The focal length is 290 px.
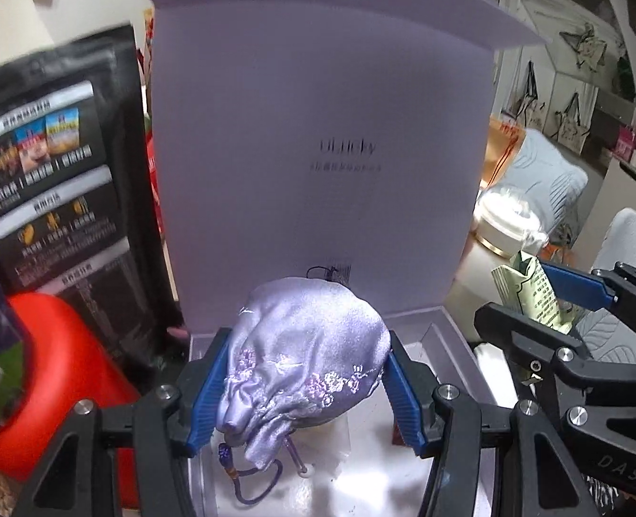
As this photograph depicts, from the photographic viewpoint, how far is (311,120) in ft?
0.48

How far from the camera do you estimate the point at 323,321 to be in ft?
0.31

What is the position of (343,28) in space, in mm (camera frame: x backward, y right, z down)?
(-120, 15, -122)

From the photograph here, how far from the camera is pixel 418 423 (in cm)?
6.6

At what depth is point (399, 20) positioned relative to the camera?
12.0 cm

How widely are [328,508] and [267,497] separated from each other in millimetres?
45

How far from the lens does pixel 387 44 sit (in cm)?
12.8

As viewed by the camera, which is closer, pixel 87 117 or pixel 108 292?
pixel 87 117

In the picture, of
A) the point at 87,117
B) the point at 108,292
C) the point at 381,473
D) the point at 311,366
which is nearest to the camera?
the point at 311,366

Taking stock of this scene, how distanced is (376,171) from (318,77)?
0.215 ft

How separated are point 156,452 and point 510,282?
0.17 metres

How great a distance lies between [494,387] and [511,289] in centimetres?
14.7

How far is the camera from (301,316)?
0.316ft

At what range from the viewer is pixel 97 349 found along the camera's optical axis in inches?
4.04

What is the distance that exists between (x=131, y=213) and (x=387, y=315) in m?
0.21

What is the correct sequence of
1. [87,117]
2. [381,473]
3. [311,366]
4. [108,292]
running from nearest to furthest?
1. [311,366]
2. [87,117]
3. [108,292]
4. [381,473]

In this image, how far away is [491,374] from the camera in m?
0.23

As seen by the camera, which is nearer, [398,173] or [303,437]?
[398,173]

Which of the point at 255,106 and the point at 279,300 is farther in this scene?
the point at 255,106

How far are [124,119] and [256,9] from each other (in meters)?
0.10

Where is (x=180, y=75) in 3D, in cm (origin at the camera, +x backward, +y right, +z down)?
(-11.5, -6.9, -9.4)

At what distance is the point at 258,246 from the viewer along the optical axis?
17.6cm

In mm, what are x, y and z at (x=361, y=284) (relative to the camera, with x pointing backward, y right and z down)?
(-211, 32, 19)
